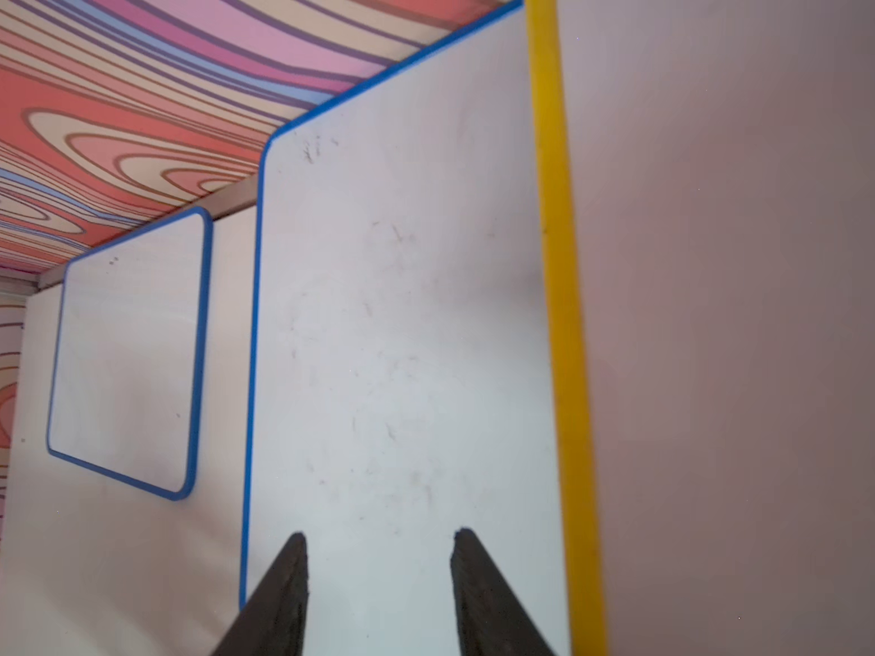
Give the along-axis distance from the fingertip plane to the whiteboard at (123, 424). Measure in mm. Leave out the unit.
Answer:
217
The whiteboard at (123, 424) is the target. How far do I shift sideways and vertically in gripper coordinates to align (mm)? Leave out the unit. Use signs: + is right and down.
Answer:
-246, 138
